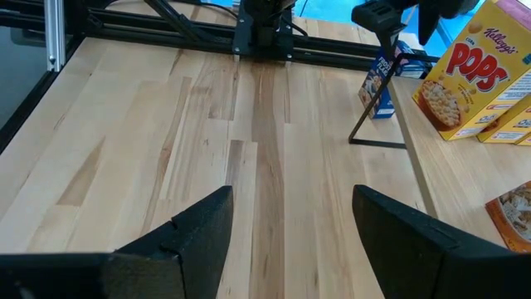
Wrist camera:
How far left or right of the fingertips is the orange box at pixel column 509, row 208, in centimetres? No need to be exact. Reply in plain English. Taken left-right from the claw, the orange box at pixel column 509, row 208 is located 20 cm right.
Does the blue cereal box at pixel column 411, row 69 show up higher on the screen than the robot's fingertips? Yes.
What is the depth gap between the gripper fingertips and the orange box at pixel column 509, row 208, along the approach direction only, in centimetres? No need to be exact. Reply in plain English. The approach-axis offset between the TCP and the orange box at pixel column 509, row 208 is 10 cm.
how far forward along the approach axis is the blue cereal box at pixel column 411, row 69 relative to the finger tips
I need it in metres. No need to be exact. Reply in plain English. Measured along the approach axis, the fingertips are short of the blue cereal box at pixel column 411, row 69 by 0.34 m.
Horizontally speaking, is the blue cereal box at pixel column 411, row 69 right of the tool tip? Yes
